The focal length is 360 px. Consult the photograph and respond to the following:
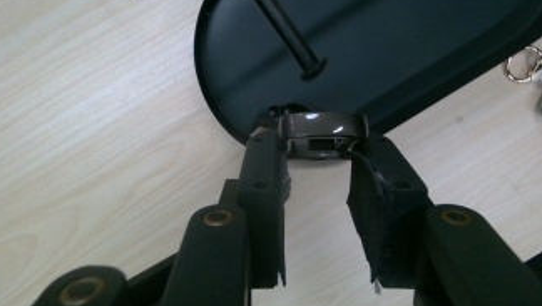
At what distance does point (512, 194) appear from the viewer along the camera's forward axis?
0.998 feet

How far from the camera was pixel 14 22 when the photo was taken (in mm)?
249

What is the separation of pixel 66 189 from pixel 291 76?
191 mm

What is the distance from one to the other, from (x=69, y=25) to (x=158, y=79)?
69 mm

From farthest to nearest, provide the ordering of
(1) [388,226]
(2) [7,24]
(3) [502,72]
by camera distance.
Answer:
(3) [502,72] > (2) [7,24] > (1) [388,226]

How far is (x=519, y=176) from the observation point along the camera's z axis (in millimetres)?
300

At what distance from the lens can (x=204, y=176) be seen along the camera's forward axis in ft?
0.933

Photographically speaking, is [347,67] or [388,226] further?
[347,67]

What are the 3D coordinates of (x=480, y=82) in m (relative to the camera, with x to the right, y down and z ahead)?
(0.167, -0.056, 0.279)

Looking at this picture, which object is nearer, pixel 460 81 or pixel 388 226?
pixel 388 226

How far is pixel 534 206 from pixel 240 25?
0.291 meters

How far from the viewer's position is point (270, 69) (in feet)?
0.872

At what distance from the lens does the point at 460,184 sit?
299mm

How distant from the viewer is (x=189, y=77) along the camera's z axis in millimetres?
266

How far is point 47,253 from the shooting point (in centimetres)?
29.2

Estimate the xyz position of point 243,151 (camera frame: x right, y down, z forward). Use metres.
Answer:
(-0.021, -0.002, 0.281)

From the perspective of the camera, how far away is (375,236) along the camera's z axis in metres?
0.084

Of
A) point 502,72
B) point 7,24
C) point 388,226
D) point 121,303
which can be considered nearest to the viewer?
point 121,303

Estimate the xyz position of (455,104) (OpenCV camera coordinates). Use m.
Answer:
(0.147, -0.039, 0.282)

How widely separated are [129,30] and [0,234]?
0.611ft

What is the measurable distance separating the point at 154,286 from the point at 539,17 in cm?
31.6

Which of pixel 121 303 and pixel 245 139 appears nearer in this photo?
pixel 121 303

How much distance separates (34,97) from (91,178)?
70 millimetres
